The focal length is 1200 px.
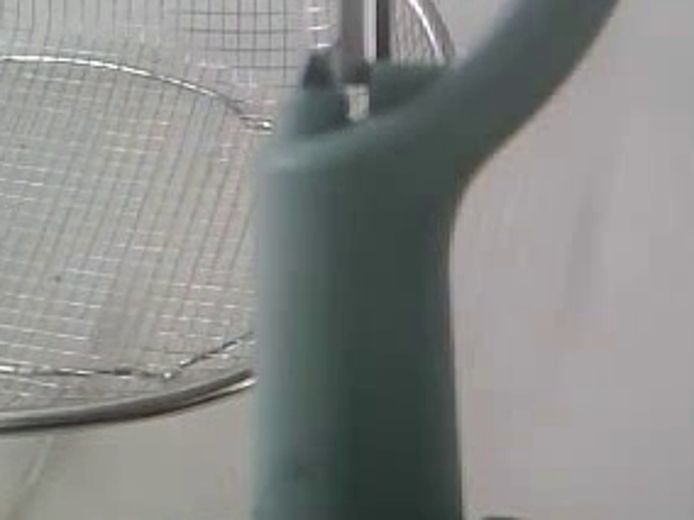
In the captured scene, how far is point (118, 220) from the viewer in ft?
1.381

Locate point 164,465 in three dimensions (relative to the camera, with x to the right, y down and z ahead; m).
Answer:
(-0.056, 0.063, 0.367)

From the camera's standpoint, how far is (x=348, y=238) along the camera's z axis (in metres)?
0.102

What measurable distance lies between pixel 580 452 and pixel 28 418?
15.9 cm

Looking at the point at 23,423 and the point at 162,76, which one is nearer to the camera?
the point at 23,423

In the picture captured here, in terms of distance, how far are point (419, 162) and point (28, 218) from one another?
0.344m

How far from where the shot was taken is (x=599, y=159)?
16.18 inches

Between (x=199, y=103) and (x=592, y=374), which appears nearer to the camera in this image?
(x=592, y=374)

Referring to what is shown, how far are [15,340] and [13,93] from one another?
0.109 m

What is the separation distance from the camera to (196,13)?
447 mm

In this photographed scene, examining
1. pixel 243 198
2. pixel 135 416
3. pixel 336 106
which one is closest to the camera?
pixel 336 106

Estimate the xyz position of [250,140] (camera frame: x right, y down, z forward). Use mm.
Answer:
(-35, -43, 432)

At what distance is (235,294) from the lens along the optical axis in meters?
0.399

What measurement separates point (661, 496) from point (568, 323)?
6.2 cm

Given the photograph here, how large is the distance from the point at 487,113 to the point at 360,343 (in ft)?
0.076

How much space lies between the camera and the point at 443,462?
10.5 cm

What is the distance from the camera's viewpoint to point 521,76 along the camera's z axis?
0.352 ft

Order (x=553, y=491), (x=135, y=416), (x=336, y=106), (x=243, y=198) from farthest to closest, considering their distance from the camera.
(x=243, y=198) → (x=553, y=491) → (x=135, y=416) → (x=336, y=106)

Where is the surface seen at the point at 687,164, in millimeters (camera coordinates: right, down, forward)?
(114, -32, 406)

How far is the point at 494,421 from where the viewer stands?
364 millimetres

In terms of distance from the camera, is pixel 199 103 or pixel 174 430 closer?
pixel 174 430

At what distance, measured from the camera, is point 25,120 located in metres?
0.451

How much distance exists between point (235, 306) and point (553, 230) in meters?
0.108
